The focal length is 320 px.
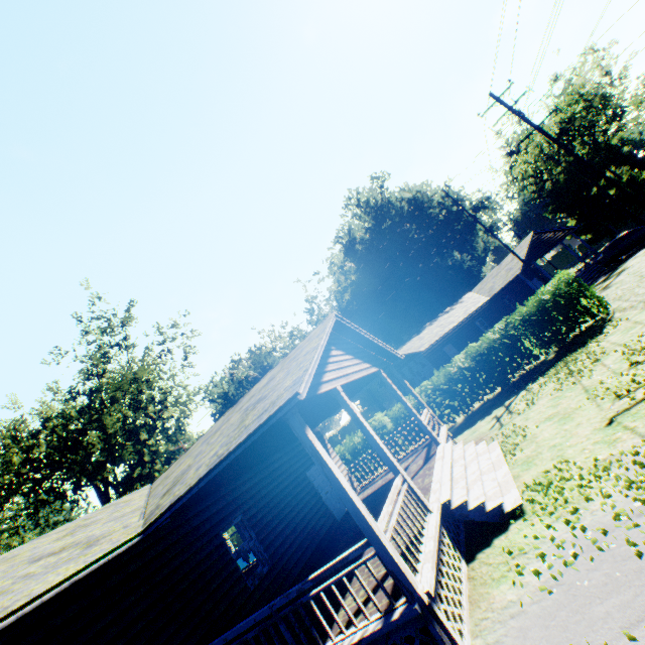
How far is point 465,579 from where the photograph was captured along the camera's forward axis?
6152mm

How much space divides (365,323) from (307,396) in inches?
1779

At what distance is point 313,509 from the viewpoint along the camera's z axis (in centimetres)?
1195

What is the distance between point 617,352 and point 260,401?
1170 centimetres

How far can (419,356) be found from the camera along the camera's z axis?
1161 inches

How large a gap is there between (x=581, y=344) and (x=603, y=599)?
1315cm

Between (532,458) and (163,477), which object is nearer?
(532,458)

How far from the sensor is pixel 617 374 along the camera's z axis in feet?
30.5

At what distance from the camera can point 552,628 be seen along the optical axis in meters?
4.23

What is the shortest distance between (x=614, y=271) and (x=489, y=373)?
16636mm

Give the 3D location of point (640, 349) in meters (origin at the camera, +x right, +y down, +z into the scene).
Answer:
(9.37, 0.79, 9.50)

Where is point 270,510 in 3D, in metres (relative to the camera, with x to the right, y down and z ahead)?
(-1.68, 6.07, 10.42)

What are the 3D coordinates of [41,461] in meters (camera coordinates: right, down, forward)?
(-27.67, 13.66, 31.80)

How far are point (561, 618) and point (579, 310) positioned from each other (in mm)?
15004

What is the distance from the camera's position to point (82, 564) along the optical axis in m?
5.22

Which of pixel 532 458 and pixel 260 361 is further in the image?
pixel 260 361

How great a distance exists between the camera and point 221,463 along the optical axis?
5.52m

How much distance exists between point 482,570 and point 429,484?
9.46 feet

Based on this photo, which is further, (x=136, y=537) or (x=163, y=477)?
(x=163, y=477)

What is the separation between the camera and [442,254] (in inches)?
1865

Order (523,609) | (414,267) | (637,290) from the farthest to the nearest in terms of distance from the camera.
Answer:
(414,267)
(637,290)
(523,609)

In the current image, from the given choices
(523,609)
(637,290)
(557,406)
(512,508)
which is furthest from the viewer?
(637,290)

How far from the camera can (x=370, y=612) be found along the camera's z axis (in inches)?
217
